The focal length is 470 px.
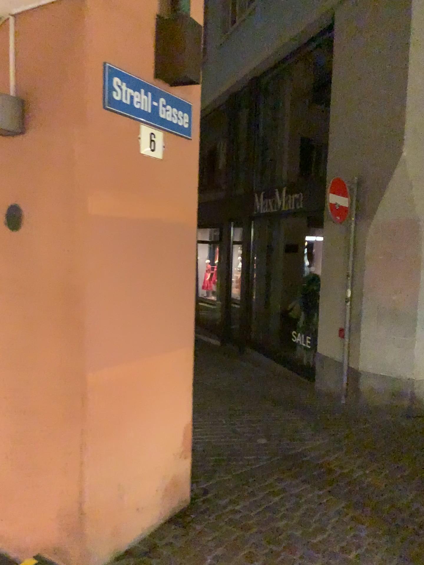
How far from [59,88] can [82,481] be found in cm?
188

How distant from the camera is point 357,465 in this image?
3852 millimetres

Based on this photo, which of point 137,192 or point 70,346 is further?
point 137,192

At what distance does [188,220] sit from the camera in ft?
9.66

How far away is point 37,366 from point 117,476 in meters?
0.73

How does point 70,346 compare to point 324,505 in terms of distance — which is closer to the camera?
point 70,346

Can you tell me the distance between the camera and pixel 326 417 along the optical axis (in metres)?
4.92

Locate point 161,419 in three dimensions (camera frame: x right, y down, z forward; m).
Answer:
(-0.30, 0.87, 2.85)

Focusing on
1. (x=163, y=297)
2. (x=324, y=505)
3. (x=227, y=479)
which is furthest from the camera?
(x=227, y=479)

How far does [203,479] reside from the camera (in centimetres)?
347

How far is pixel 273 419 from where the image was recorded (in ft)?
15.7

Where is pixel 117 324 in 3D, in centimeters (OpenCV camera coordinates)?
(-49, 25, 243)

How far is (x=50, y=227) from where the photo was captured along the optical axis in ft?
7.38

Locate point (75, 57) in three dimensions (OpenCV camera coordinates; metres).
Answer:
(-0.61, -0.99, 2.12)

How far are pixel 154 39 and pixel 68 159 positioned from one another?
32.8 inches

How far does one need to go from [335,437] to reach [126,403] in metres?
2.62

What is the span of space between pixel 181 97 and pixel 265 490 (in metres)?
2.69

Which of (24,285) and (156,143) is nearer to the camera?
(24,285)

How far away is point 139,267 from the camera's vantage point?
8.39 ft

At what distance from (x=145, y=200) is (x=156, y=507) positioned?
5.98 feet

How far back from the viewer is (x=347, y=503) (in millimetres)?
3258

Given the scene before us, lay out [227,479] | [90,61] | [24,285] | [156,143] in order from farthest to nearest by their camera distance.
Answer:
[227,479] → [156,143] → [24,285] → [90,61]

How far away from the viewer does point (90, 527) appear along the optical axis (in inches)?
93.7
